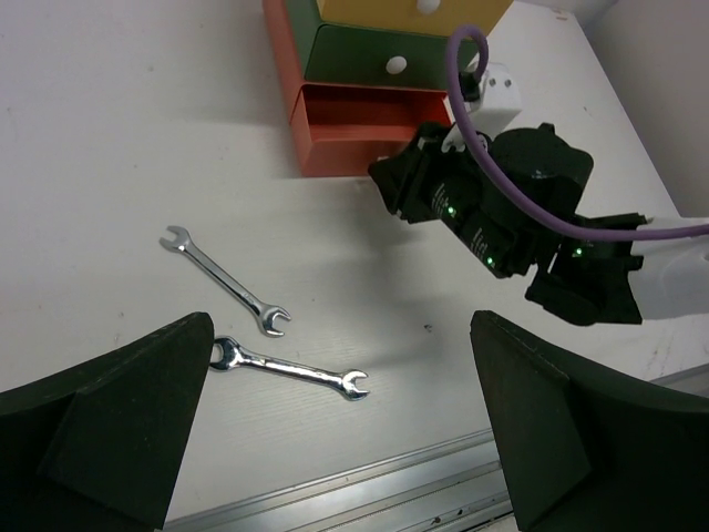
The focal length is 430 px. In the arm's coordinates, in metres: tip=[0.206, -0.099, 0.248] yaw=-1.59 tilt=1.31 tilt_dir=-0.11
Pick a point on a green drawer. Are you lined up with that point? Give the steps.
Green drawer: pixel (377, 55)
Spot straight below the gripper: (256, 403)
Error right in the image ~ 0.078 m
Error up in the image ~ 0.326 m
Image right, in the arm's axes = (cos(yaw), sin(yaw)) = (cos(-1.59), sin(-1.59)) = (-0.019, -1.000)
Image up, in the arm's axes = (-sin(yaw), cos(yaw)) = (1.000, -0.019)
Move = error right * image right + error up * image up = 0.078 * (-0.019, -1.000) + 0.326 * (1.000, -0.019) = (0.325, -0.084) m
New position = tip + move = (0.206, -0.099) + (0.325, -0.084) = (0.531, -0.183) m
Distance to move = sqrt(0.325**2 + (-0.084)**2) = 0.336 m
Lined up (within 0.02 m)? 0.336 >= 0.02, so no
